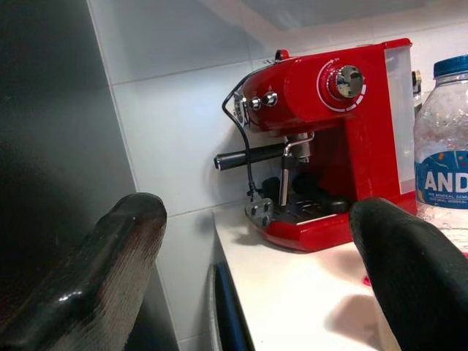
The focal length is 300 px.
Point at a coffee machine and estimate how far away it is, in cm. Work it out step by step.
Location: (338, 106)
Edge pixels: (310, 55), (318, 249)
Size in pixels = √((318 - 310)² + (249 - 55)²) = 194 px
Real size ≈ 27.0 cm
Distance = focal length · real size / size in pixels = 300 · 27.0 / 194 = 41.8 cm
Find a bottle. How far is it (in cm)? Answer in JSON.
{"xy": [441, 123], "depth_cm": 22.5}
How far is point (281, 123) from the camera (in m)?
0.43
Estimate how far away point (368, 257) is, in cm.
9.0
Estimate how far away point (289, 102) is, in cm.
40.1
